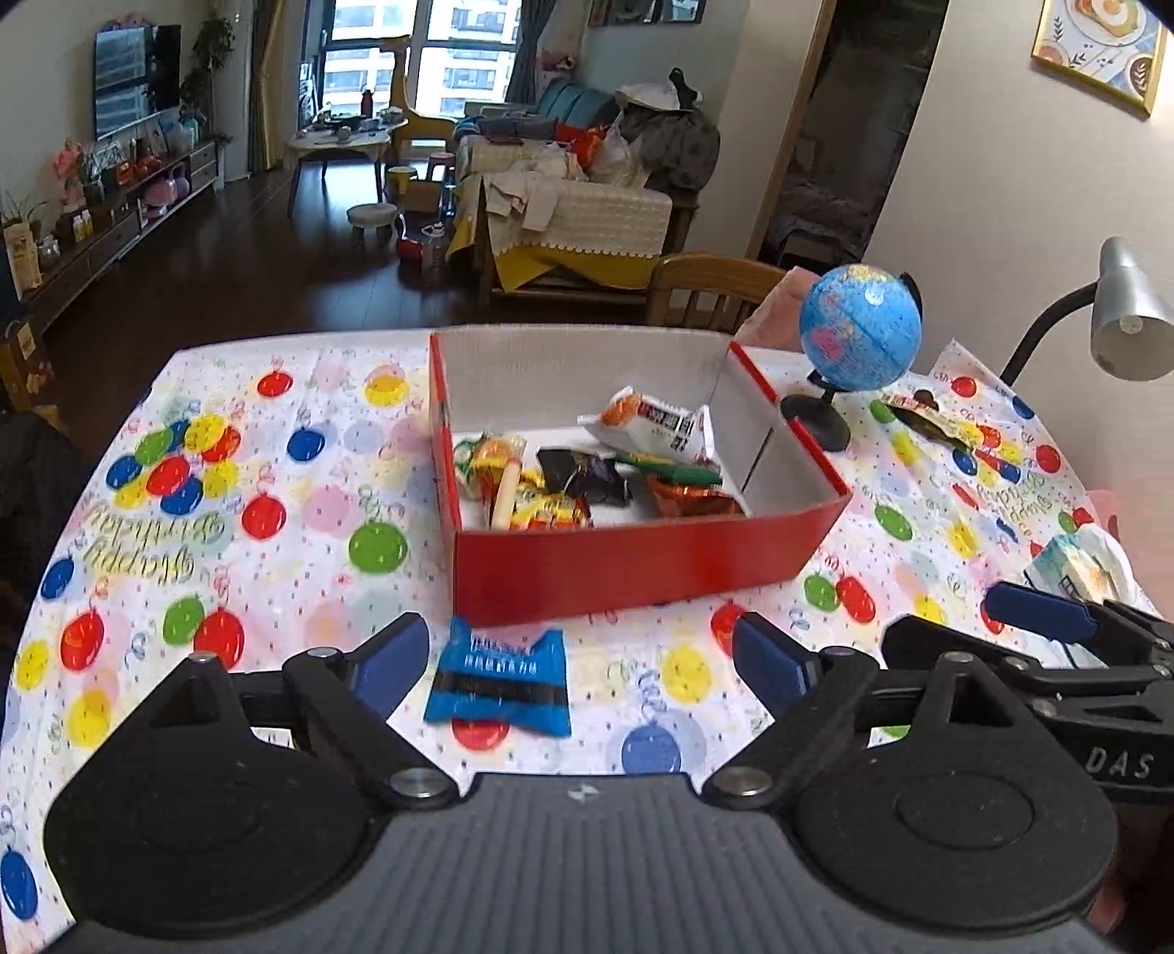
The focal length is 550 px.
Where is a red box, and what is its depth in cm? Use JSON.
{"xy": [646, 563], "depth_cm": 34.3}
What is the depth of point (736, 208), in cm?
201.7
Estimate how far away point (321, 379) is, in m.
0.518
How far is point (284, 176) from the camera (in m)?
3.364
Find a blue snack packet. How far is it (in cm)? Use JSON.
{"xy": [500, 679], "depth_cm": 30.6}
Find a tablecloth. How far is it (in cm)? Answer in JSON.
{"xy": [308, 470], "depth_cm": 43.0}
